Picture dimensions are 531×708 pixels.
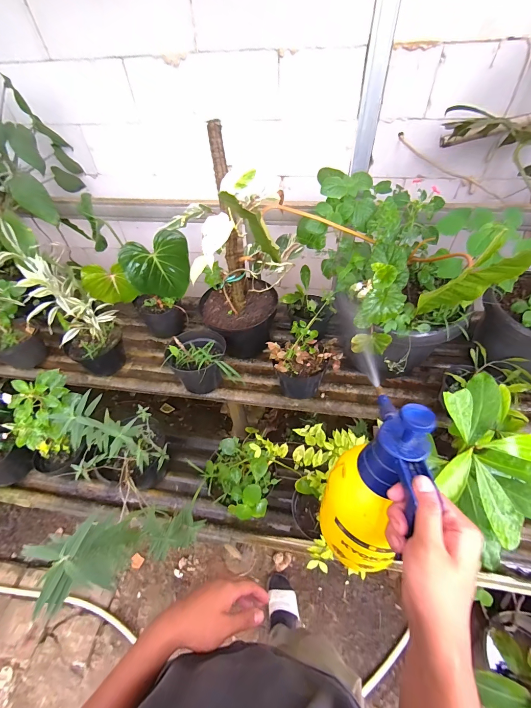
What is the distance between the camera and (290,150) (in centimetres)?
127.3

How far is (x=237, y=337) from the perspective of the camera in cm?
104.5

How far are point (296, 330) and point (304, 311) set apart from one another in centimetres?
31.5

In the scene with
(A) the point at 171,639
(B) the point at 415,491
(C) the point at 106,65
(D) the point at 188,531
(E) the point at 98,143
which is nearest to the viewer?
(B) the point at 415,491

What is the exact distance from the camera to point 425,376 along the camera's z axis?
100.9 centimetres

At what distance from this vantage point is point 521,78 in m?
1.02

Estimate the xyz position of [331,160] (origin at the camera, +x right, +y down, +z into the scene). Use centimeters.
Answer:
(28.2, -82.5, 127.2)

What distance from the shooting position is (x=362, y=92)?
1104 mm

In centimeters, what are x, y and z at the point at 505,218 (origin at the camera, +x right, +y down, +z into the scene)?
(57.9, -32.6, 71.9)

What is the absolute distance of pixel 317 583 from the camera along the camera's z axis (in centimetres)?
124.7

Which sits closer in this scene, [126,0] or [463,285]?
[463,285]

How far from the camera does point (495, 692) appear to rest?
810mm

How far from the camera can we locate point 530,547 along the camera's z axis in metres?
0.93

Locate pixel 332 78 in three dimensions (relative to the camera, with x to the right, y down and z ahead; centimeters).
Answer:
(24.6, -101.7, 110.2)

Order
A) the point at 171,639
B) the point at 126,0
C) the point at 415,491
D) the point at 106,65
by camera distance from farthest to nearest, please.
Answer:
the point at 106,65 → the point at 126,0 → the point at 171,639 → the point at 415,491

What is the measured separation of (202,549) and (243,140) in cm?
180.7

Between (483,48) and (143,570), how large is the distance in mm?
2348

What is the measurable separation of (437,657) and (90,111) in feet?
6.13

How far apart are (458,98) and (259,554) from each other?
197.6cm

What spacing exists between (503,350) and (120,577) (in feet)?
5.60

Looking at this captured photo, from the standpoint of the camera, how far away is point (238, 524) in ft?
3.29

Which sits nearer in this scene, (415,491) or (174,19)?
(415,491)

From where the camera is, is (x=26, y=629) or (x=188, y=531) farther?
(x=26, y=629)
